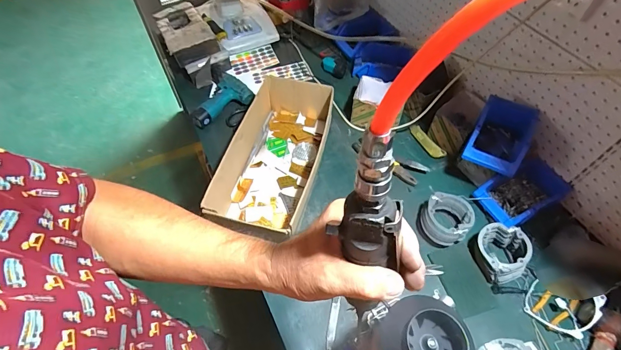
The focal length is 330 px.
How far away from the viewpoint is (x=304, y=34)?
1214 mm

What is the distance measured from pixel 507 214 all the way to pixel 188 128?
1.564 meters

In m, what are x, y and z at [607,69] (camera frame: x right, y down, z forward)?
(0.563, -0.199, 0.633)

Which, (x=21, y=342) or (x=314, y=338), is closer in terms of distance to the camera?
(x=21, y=342)

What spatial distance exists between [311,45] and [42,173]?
1.084 meters

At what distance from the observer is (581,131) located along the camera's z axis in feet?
2.394

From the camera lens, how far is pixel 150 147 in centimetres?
182.5

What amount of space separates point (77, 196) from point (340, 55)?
3.204ft

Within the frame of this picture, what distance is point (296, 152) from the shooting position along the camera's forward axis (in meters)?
0.890

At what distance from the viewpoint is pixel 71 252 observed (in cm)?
26.7

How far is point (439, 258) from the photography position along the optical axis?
0.763 m

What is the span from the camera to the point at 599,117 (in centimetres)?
68.3

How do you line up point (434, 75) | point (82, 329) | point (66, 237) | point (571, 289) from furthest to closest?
1. point (434, 75)
2. point (571, 289)
3. point (66, 237)
4. point (82, 329)

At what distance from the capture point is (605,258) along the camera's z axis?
2.345ft

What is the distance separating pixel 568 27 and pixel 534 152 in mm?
297

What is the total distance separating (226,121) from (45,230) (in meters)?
0.785

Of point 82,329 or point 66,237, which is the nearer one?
point 82,329

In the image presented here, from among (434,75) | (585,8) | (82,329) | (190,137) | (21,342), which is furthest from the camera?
(190,137)

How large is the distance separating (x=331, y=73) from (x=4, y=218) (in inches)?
39.39

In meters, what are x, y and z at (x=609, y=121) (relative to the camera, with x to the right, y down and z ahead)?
(0.596, -0.107, 0.666)

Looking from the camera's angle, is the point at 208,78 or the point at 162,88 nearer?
the point at 208,78

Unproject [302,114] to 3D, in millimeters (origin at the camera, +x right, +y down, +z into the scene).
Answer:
(-24, -175, 963)

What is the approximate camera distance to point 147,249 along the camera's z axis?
325 millimetres
